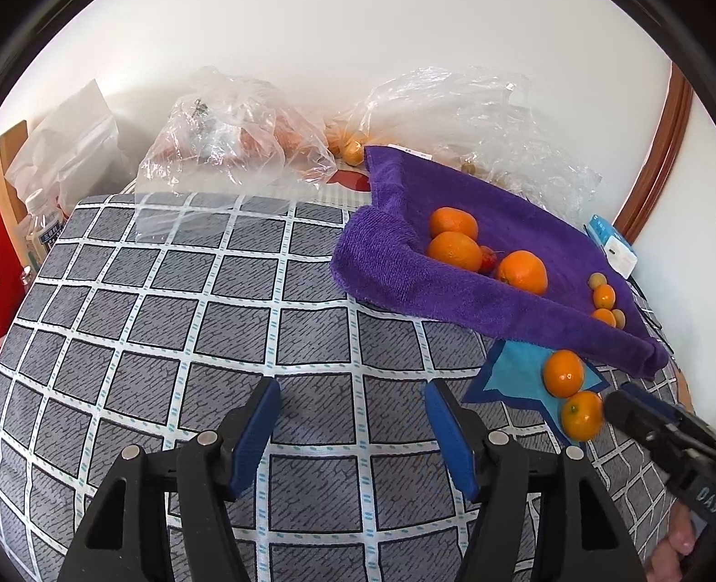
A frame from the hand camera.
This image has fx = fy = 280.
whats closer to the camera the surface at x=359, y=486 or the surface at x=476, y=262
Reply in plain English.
When the surface at x=359, y=486 and the surface at x=476, y=262 are compared by distance to the camera, the closer is the surface at x=359, y=486.

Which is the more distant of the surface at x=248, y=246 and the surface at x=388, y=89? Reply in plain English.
Of the surface at x=248, y=246 and the surface at x=388, y=89, the one sitting further away is the surface at x=388, y=89.

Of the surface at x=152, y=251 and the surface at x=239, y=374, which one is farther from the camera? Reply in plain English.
Between the surface at x=239, y=374 and the surface at x=152, y=251, the object deeper in the scene is the surface at x=152, y=251.

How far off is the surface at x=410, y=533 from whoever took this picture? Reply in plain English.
The surface at x=410, y=533 sits 0.081 m from the camera.

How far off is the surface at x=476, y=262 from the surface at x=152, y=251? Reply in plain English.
Measured in 3D, the distance from the surface at x=152, y=251 to the surface at x=476, y=262 is 0.222 m.

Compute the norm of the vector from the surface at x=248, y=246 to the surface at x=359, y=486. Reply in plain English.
The distance of the surface at x=248, y=246 from the surface at x=359, y=486 is about 0.155 m.

